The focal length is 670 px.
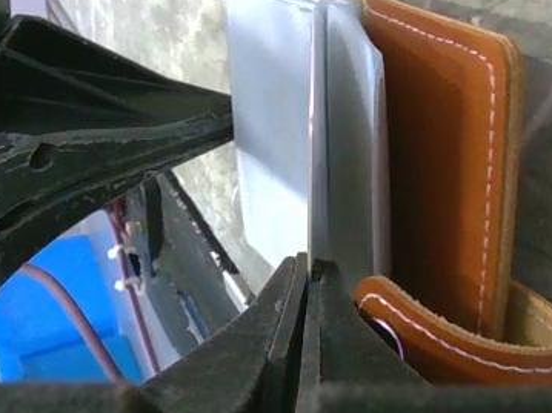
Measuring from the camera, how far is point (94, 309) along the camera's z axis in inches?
26.03

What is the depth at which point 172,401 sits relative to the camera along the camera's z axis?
0.237 ft

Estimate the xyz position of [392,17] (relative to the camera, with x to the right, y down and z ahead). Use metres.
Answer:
(0.022, -0.036, 0.123)

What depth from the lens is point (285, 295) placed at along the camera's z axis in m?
0.118

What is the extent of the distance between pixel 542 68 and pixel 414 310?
48mm

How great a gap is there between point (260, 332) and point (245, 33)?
10.9 centimetres

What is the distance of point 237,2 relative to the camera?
0.182 meters

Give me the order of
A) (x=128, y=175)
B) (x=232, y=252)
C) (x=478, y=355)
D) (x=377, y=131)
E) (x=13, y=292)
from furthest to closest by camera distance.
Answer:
1. (x=13, y=292)
2. (x=232, y=252)
3. (x=128, y=175)
4. (x=377, y=131)
5. (x=478, y=355)

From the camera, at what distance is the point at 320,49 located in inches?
5.62

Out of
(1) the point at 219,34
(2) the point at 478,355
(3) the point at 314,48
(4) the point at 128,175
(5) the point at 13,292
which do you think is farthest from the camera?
(5) the point at 13,292

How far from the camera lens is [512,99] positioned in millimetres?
99

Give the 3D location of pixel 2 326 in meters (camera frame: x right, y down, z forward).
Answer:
(-0.248, 0.109, 0.635)

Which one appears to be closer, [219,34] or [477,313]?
[477,313]

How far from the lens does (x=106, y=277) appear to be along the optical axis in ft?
2.186

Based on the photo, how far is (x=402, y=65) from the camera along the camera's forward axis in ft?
0.400

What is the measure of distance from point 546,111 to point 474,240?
0.088 ft

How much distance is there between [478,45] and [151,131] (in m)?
0.133

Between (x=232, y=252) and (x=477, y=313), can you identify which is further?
(x=232, y=252)

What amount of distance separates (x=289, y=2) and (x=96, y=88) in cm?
9.7

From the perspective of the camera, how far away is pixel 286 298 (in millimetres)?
116

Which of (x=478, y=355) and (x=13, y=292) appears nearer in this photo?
(x=478, y=355)

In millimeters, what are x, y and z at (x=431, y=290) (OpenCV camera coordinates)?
(30, 16, 125)

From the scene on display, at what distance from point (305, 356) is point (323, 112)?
2.58 inches
